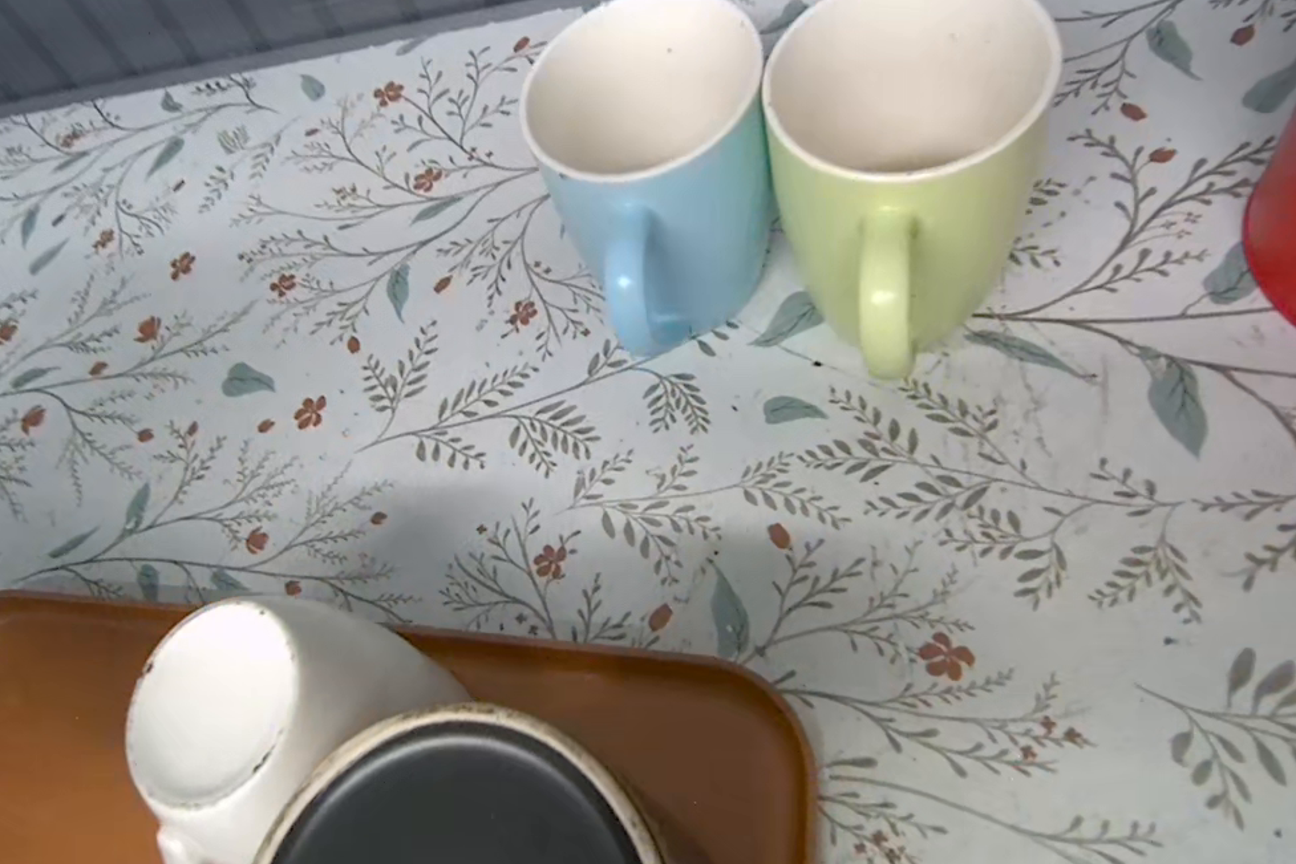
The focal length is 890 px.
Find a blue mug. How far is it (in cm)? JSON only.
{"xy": [639, 106], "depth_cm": 33.7}
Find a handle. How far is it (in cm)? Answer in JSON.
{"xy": [887, 228], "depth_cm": 25.2}
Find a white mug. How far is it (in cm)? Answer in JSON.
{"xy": [267, 677], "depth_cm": 23.5}
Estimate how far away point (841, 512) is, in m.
0.32
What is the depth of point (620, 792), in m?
0.18
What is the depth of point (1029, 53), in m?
0.26
